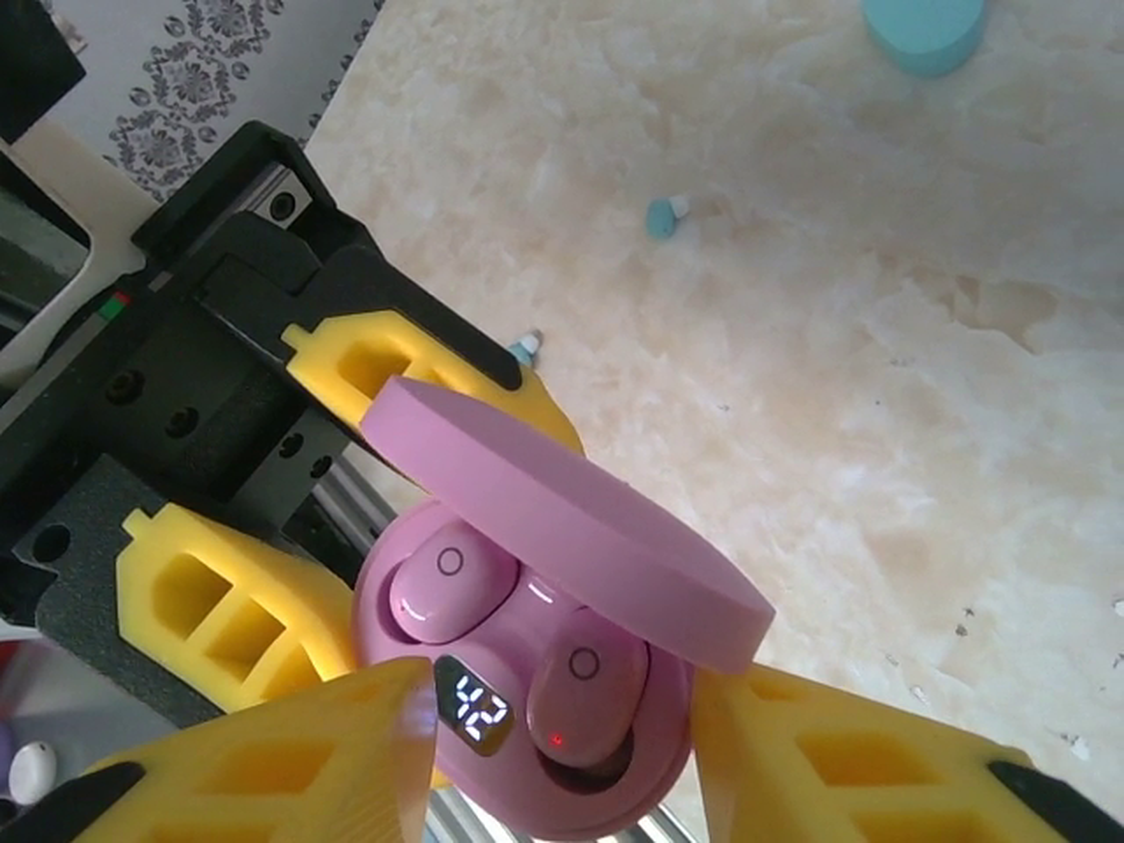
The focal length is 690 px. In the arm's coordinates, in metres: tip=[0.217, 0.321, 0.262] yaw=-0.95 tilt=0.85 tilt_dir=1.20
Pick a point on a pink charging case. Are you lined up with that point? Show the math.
Pink charging case: at (603, 589)
Spot straight below the gripper: (567, 689)
Offset right in the picture ≈ 0.017 m
Offset up in the picture ≈ 0.014 m
Picture right, in the arm's axes = (cos(yaw), sin(yaw)) = (cos(-0.95), sin(-0.95)) = (0.582, -0.813)
Picture up, in the arm's axes = (-sin(yaw), cos(yaw)) = (0.813, 0.582)
Move = offset right × picture right + offset up × picture up = 0.017 × (0.582, -0.813) + 0.014 × (0.813, 0.582) = (0.021, -0.006) m
Goal = tip + move = (0.217, 0.321) + (0.021, -0.006) = (0.238, 0.315) m
Distance to move = √(0.021² + (-0.006)²) = 0.022 m
Lined up (within 0.02 m)? 0.022 ≥ 0.02, so no
